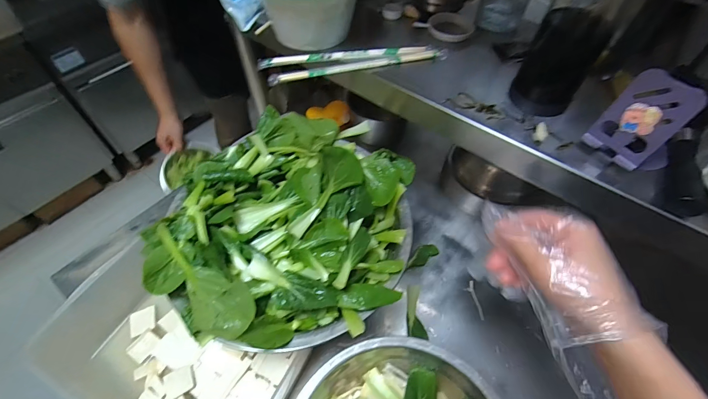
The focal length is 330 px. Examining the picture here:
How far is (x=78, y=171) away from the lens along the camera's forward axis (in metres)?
1.519

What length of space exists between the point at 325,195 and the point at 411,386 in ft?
0.711

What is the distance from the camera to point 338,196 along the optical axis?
0.406m

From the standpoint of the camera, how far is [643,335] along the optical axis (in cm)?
22.4

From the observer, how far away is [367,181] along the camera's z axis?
0.458m

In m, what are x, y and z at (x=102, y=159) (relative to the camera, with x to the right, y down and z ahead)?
(-1.160, -0.185, 1.526)

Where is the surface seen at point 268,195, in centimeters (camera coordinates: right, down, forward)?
(-11.1, -0.5, 42.8)

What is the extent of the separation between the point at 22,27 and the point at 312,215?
52.83 inches

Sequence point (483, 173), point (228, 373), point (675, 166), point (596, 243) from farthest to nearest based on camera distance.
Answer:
point (483, 173) → point (228, 373) → point (675, 166) → point (596, 243)

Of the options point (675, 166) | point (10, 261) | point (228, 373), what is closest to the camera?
point (675, 166)

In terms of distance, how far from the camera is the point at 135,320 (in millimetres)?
526

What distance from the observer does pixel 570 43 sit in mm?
343

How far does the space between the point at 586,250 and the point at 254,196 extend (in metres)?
0.371

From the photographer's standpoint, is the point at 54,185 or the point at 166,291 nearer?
the point at 166,291

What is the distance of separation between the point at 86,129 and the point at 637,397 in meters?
1.887

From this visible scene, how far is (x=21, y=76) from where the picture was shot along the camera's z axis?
43.61 inches

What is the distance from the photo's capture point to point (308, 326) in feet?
1.173

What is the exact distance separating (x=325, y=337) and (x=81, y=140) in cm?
167.8

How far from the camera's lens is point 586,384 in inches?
10.29

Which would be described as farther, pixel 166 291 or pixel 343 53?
pixel 343 53

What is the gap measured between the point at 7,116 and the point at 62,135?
23.0 cm

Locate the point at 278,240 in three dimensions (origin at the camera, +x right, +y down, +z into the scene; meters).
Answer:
(-0.088, 0.048, 0.387)

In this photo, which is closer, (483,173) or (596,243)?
(596,243)
